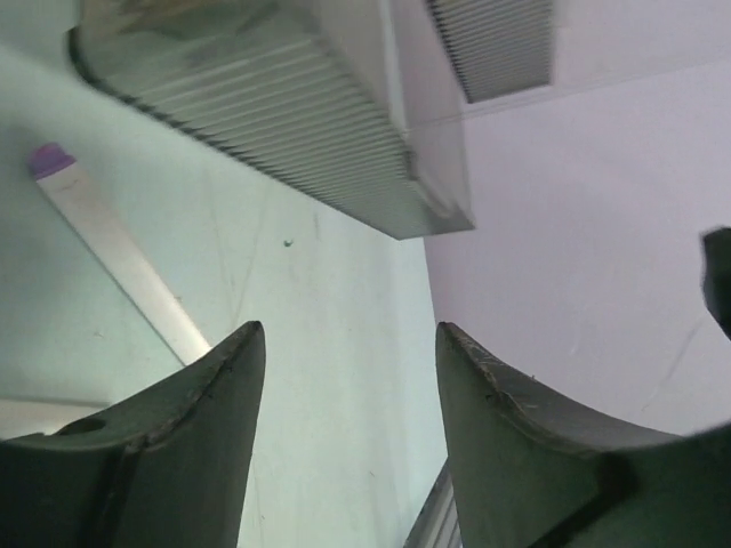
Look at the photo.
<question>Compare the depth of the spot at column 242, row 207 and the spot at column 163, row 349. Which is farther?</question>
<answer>the spot at column 242, row 207</answer>
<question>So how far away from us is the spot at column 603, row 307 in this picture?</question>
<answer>24.3 in</answer>
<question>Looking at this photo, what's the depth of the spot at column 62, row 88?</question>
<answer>6.2 in</answer>
